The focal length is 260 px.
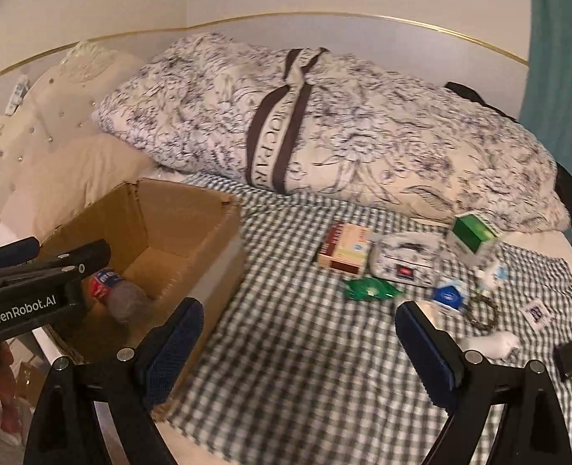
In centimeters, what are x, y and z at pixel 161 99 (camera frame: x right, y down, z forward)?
(-40.7, -42.3, 68.1)

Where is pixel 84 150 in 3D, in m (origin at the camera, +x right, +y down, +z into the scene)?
(-0.610, -0.242, 0.573)

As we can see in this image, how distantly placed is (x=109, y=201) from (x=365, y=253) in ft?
1.412

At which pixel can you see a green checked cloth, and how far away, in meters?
(301, 347), 0.315 meters

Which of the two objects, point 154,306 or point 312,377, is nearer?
point 154,306

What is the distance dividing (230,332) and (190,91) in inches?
28.79

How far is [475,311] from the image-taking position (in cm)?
33.5

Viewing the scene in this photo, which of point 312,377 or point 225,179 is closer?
point 312,377

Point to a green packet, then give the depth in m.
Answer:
(370,290), 0.353 m

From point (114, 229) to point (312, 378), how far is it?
370 mm

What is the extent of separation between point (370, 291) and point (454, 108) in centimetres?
65.1

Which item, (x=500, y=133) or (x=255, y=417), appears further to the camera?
(x=500, y=133)

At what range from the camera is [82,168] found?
1.750 ft

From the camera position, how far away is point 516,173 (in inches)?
18.98

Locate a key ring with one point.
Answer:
(483, 311)

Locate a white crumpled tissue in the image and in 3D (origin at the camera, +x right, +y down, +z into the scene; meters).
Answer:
[493,342], at (0.292, 0.160, 0.254)

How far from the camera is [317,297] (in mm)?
380

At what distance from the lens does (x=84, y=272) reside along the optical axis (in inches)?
4.09

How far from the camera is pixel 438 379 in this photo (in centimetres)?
6.5

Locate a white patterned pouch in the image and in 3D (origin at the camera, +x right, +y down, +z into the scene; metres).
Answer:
(405, 263), at (0.200, 0.052, 0.400)

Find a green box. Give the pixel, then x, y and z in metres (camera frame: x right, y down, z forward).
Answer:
(472, 233), at (0.345, 0.004, 0.389)

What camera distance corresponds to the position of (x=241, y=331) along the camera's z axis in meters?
0.328

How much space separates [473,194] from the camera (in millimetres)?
491
